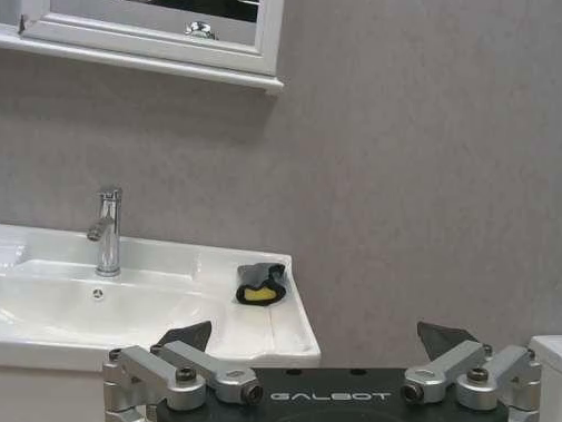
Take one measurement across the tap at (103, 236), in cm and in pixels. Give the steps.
Actual size ≈ 19.3 cm
Opposite edges: (102, 276), (105, 187)
Size in pixels = √((105 - 102)² + (276 - 187)²) = 89 px
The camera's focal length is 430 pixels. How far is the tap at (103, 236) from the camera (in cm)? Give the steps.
Depth = focal length · actual size / size in pixels = 430 · 19.3 / 89 = 93.2 cm
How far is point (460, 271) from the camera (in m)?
1.096
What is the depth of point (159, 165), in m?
0.969
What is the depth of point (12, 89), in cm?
90.5
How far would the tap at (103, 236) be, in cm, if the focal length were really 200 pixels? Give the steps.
Depth = focal length · actual size / size in pixels = 200 · 19.3 / 89 = 43.4 cm
